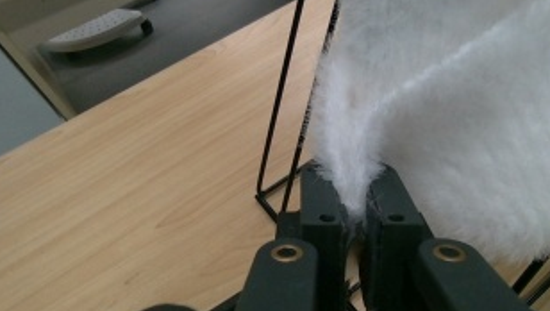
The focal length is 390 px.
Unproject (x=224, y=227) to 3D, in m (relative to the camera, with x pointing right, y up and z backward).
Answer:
(-0.034, -0.049, -0.263)

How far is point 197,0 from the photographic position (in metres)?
1.879

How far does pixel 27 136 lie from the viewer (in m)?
1.263

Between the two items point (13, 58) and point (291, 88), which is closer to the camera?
point (291, 88)

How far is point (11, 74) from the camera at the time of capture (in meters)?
1.156

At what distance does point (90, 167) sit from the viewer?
335 mm

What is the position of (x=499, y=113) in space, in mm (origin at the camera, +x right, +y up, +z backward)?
(54, 10, -90)

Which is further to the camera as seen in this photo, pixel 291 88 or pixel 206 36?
pixel 206 36

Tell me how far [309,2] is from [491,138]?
397mm

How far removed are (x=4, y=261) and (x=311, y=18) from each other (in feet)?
1.148

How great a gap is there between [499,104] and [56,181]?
13.27 inches

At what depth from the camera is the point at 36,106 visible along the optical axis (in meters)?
1.235

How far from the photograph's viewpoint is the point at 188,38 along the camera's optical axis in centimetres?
165.6

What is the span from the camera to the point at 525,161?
0.089 metres

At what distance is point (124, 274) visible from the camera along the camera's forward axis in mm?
256

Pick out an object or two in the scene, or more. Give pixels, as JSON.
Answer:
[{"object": "black wire stand", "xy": [281, 97]}]

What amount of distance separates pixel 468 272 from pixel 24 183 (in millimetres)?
369
